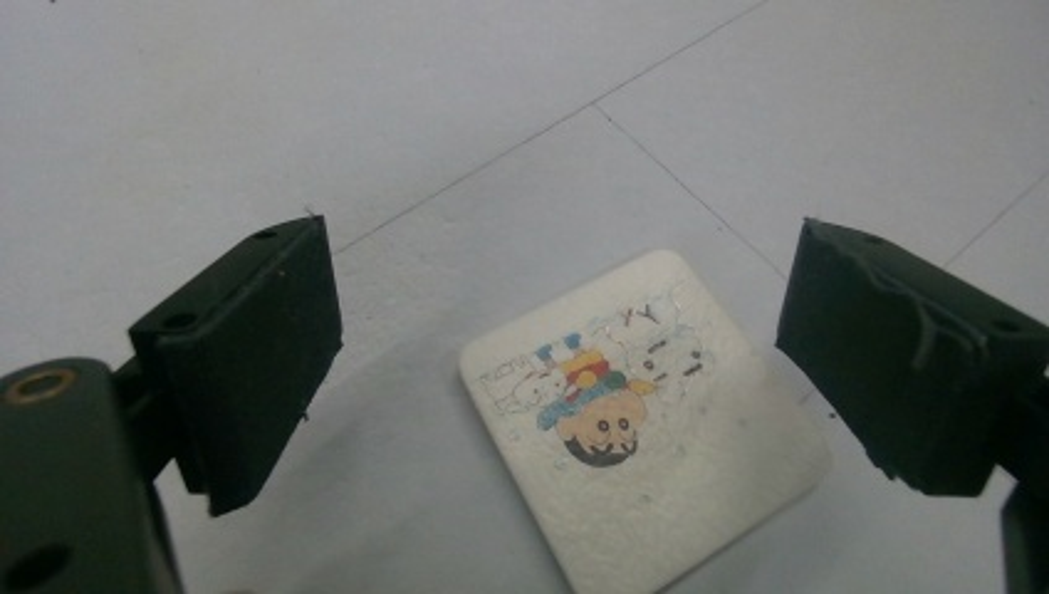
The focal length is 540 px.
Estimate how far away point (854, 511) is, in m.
0.106
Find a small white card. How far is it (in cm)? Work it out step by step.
Location: (661, 444)
Endpoints: (578, 291), (716, 548)
Apparent size = sqrt((716 - 578)^2 + (548 - 291)^2) = 292 px
Physical size: about 5.8 cm
Distance from the camera = focal length * physical size / apparent size = 540 * 5.8 / 292 = 10.7 cm
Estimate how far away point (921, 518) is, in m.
0.105
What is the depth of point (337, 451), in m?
0.111
